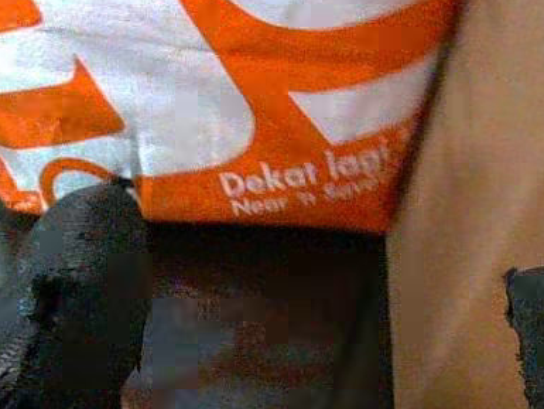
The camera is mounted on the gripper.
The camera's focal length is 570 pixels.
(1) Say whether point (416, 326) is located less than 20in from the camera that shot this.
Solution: Yes.
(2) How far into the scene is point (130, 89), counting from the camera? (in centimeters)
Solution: It's 30.4cm away.
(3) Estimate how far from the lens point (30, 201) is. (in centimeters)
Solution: Its depth is about 36.8cm.
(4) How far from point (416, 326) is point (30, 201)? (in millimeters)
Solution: Around 250mm.
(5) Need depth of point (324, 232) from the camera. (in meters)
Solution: Close to 0.392m.
